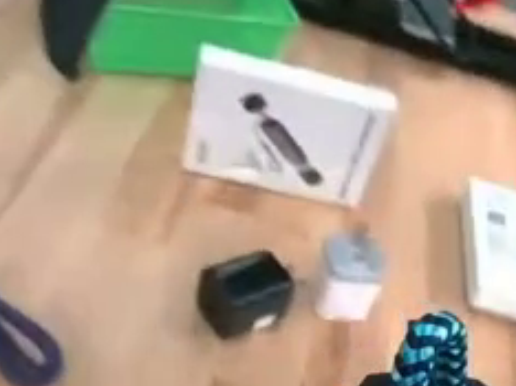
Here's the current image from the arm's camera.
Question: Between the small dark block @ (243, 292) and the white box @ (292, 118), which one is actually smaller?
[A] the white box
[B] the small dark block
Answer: B

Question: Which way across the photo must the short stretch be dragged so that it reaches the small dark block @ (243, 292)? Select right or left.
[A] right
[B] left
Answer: B

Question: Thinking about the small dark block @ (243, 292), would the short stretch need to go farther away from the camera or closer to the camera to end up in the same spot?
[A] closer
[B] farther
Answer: B

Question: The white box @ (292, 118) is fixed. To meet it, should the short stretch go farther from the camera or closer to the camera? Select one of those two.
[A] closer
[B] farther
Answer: B

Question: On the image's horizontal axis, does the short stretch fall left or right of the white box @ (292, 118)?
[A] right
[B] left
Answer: A

